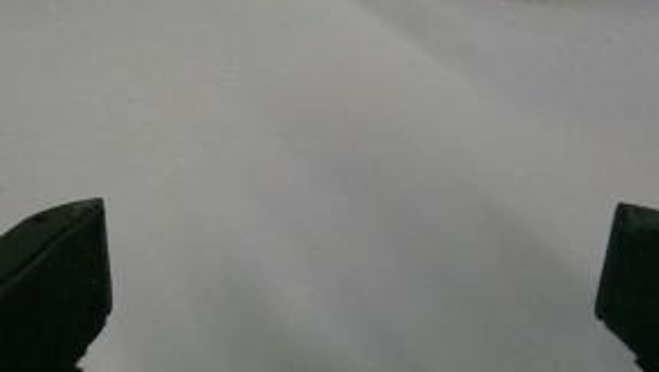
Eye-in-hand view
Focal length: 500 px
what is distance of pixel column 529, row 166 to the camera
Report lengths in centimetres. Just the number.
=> 18.1
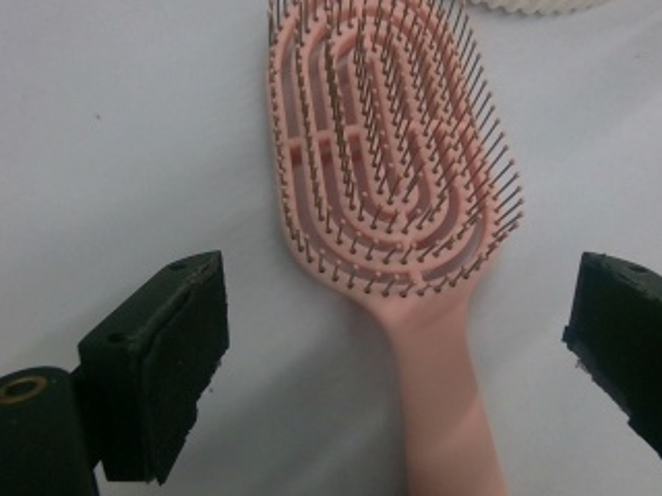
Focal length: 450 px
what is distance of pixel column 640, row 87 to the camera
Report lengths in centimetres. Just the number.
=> 16.7
